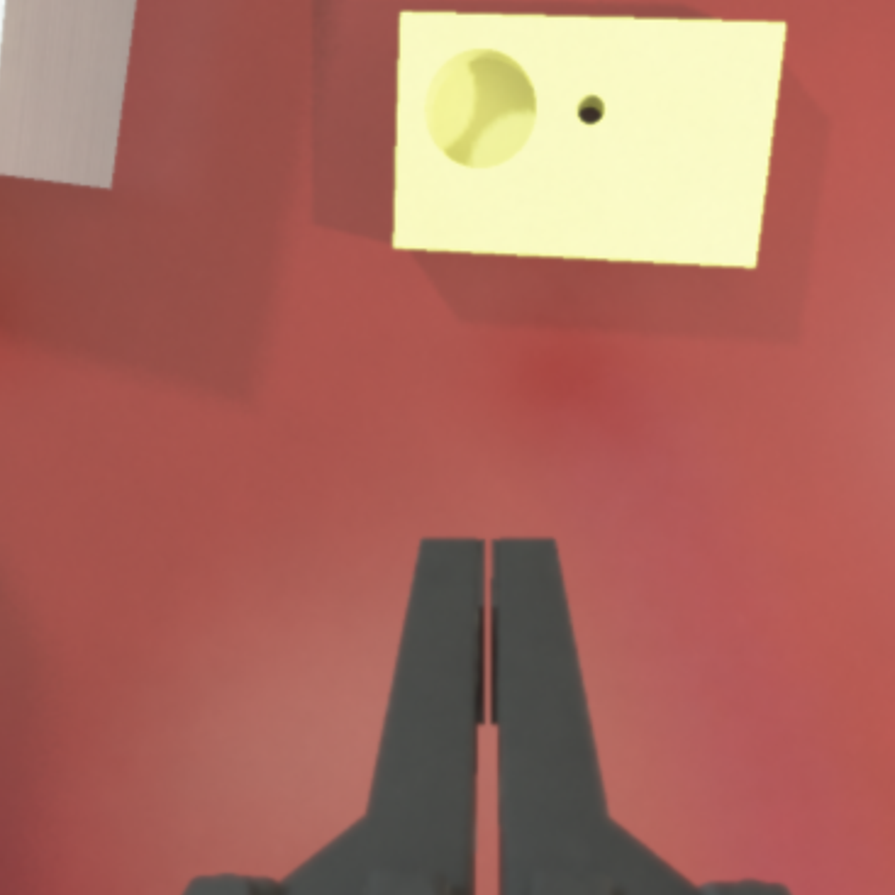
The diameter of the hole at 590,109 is 8 mm.
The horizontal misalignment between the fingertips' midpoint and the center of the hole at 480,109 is 86 mm.
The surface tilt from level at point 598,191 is 0 degrees.
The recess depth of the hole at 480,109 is 13 mm.
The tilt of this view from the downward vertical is 15 degrees.
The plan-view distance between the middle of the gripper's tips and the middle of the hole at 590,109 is 86 mm.
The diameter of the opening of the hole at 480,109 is 30 mm.
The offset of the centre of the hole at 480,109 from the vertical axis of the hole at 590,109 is 29 mm.
